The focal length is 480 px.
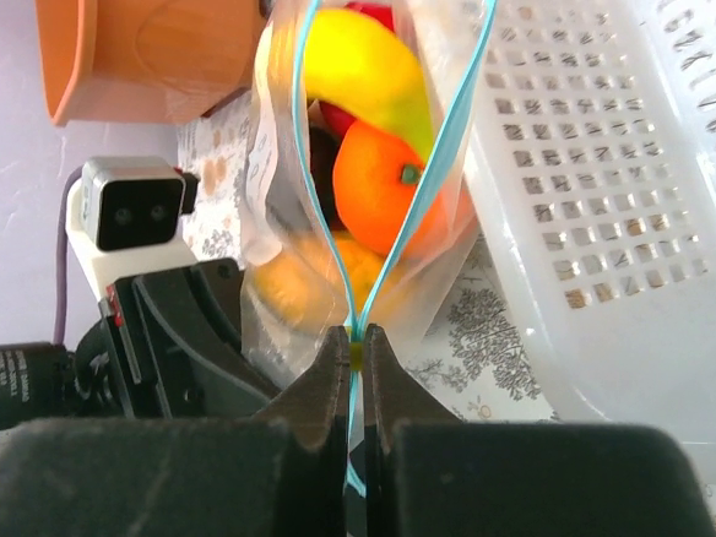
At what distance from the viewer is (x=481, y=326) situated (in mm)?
300

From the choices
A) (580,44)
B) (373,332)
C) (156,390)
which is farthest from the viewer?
(156,390)

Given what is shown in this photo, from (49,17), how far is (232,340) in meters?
0.55

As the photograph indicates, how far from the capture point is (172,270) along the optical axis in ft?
0.77

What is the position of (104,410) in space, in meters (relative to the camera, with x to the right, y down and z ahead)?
(-0.145, 0.081, 0.275)

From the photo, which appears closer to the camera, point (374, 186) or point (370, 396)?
point (370, 396)

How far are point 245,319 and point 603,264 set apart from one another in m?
0.15

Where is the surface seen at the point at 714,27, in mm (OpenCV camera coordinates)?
(144, -97, 192)

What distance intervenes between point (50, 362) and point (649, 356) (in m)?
0.28

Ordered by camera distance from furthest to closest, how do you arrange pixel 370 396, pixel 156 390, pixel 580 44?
pixel 156 390, pixel 580 44, pixel 370 396

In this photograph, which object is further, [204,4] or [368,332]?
[204,4]

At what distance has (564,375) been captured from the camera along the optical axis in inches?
5.83

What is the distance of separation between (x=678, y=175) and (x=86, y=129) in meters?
0.71

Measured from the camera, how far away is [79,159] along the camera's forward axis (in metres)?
0.67

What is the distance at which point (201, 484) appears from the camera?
1.22 inches

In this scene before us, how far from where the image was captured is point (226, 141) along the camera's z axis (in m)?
0.58

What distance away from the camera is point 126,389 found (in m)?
0.23

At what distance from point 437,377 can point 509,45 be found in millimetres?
219

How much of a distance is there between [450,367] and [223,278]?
0.16 m

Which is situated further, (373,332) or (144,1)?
(144,1)

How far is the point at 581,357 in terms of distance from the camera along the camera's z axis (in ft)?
0.49

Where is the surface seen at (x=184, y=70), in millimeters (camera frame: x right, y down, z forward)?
(-157, -180, 440)

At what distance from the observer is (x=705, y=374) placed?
152 mm
